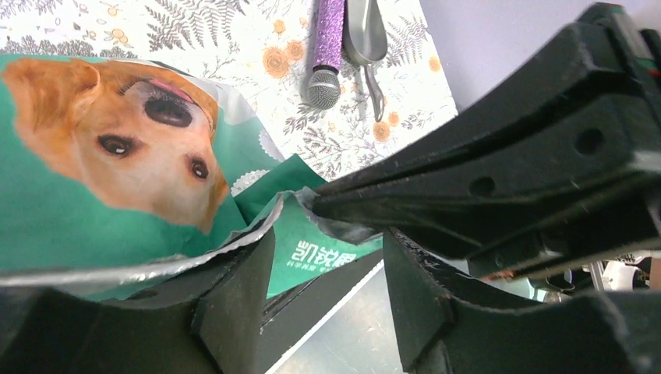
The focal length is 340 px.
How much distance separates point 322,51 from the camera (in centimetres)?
49.6

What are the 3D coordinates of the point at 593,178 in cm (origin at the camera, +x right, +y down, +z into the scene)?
(7.0, -0.3, 8.9)

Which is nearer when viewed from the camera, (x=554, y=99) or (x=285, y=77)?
(x=554, y=99)

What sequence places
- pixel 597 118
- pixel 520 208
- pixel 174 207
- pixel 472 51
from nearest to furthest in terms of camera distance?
pixel 597 118, pixel 520 208, pixel 174 207, pixel 472 51

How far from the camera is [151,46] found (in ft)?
1.30

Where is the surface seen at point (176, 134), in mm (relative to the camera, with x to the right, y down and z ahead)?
(-76, -27, 162)

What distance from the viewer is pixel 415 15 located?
0.66 metres

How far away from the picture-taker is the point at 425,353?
85 millimetres

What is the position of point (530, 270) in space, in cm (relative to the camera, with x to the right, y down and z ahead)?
(8.3, 3.4, 13.9)

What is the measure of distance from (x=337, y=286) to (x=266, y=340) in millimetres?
134

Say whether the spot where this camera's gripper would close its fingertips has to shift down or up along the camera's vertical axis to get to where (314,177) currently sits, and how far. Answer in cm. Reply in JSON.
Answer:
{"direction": "up", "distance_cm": 2.6}

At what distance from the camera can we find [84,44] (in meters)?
0.36

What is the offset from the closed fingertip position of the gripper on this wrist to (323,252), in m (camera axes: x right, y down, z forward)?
(-0.003, 0.014, 0.025)

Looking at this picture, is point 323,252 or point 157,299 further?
point 323,252

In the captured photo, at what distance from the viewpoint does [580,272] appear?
45.57 inches

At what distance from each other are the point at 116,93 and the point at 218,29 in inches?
13.37

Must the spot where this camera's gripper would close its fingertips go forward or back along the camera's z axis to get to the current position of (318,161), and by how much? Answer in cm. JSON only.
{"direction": "forward", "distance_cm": 37.7}

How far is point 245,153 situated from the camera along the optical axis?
0.24 m

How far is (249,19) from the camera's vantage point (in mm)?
467

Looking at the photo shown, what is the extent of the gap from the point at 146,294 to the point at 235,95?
0.22 metres

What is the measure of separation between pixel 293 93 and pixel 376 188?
39.8 cm

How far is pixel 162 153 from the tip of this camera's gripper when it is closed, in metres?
0.08

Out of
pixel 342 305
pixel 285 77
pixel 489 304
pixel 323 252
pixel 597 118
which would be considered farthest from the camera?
pixel 342 305

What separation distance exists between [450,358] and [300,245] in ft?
0.36

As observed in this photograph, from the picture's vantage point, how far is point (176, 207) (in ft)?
0.50

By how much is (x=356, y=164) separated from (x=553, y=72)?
18.49 inches

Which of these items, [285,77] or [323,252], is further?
[285,77]
